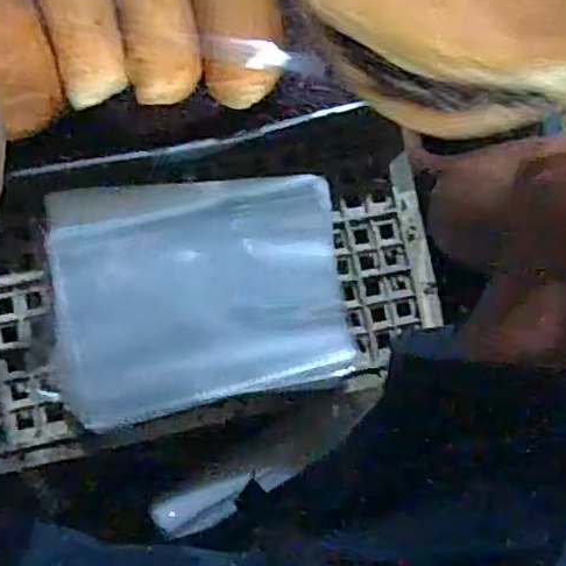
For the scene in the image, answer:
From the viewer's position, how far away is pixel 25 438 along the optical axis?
0.500m

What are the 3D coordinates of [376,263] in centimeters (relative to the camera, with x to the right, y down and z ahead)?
(7.8, -1.6, 54.0)

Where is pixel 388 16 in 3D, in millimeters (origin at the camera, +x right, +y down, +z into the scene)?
(35, -87, 214)

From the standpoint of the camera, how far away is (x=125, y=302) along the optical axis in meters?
0.493

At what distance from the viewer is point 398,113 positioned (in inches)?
9.49

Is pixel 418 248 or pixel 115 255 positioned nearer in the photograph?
pixel 115 255

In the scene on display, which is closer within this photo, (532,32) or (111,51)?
(532,32)

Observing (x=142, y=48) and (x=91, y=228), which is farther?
(x=91, y=228)

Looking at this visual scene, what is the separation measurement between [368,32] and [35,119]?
304 mm

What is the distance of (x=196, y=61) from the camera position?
439 mm

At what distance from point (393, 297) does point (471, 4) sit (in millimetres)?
345

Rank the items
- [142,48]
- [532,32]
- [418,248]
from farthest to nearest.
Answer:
[418,248]
[142,48]
[532,32]

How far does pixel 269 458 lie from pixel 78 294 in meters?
0.189

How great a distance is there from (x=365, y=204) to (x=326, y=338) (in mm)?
119

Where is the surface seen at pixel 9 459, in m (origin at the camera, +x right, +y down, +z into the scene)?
(-0.198, 0.128, 0.488)

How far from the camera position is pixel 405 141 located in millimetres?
547

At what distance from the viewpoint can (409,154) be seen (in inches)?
21.54

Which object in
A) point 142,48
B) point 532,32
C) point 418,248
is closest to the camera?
point 532,32

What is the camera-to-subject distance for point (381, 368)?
51.6cm

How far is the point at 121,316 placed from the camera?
49.1cm

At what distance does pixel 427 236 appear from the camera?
1.782 ft

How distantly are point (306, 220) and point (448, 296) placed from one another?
13.4 cm

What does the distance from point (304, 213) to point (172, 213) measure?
100 millimetres
